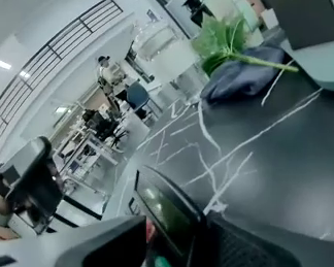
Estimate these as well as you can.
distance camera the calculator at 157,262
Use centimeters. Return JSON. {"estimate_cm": 8.5}
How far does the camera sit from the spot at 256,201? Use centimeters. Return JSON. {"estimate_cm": 9.7}
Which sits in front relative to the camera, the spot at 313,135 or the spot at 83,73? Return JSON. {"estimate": "spot at 313,135"}
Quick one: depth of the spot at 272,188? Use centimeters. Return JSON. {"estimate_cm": 9.5}
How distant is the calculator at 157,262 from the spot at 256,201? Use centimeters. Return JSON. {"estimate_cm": 8.1}
